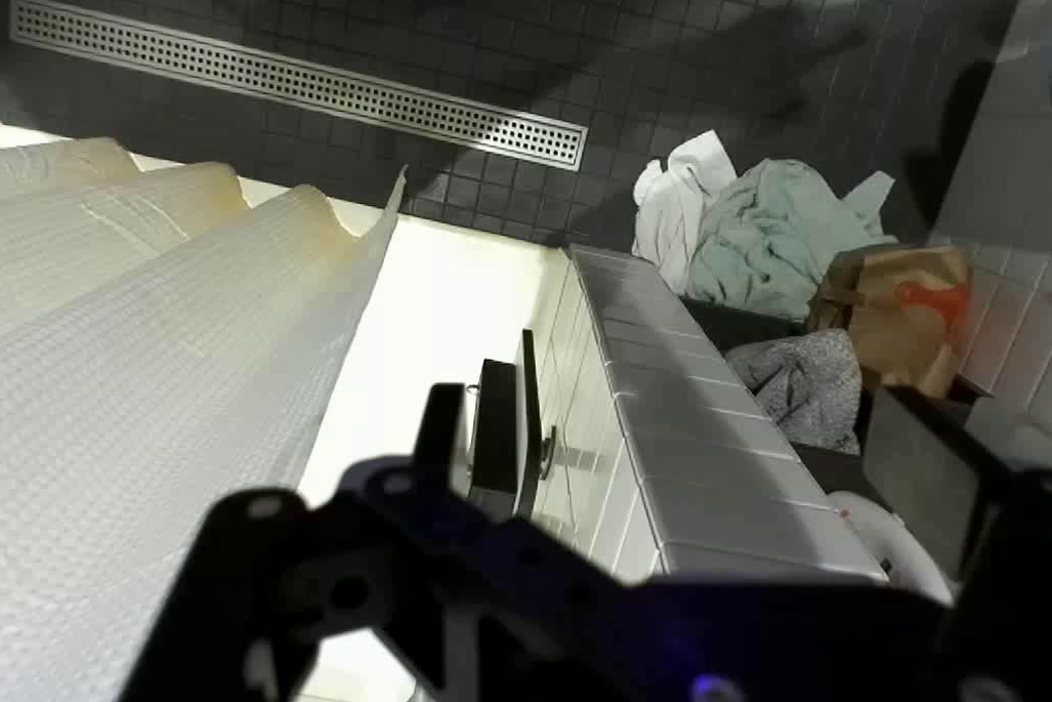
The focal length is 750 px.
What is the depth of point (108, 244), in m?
0.838
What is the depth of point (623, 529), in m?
0.516
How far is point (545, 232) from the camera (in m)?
1.291
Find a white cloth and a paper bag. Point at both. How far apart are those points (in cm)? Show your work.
White cloth: pixel (675, 193), depth ≈ 123.3 cm
Paper bag: pixel (893, 290), depth ≈ 102.5 cm
Gap in the image plane ≈ 31.0 cm
Depth gap = 123.3 - 102.5 = 20.8 cm
Straight-line distance = √(gap in the image plane² + depth gap²) = √(31.0² + 20.8²) = 37.3 cm
